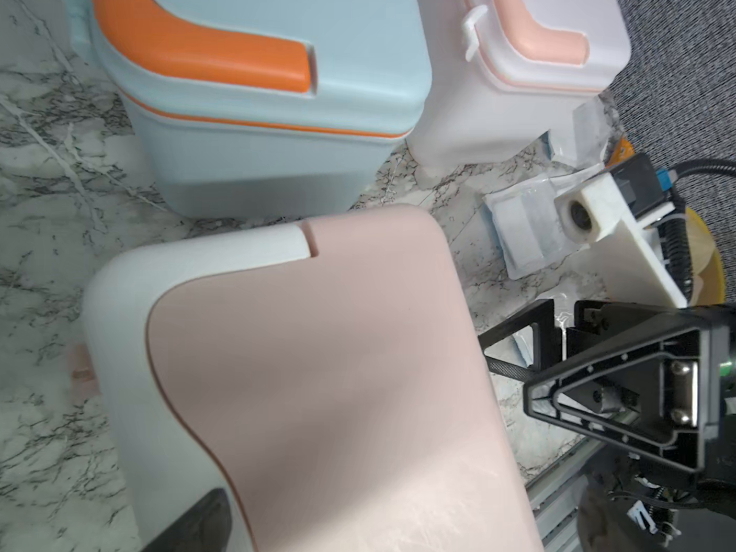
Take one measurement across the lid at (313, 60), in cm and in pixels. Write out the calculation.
Physical size ≈ 14.6 cm
Edge pixels: (100, 60), (428, 60)
Size in the image = 428 - 100 = 328 px
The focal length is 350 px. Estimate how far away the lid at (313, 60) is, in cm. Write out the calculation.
Depth = focal length × physical size / size in the image = 350 × 14.6 / 328 = 15.6 cm
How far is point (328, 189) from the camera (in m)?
0.25
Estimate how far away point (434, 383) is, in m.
0.15
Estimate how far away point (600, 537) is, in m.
0.08
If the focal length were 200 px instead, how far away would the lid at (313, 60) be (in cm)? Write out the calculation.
Depth = focal length × physical size / size in the image = 200 × 14.6 / 328 = 8.9 cm
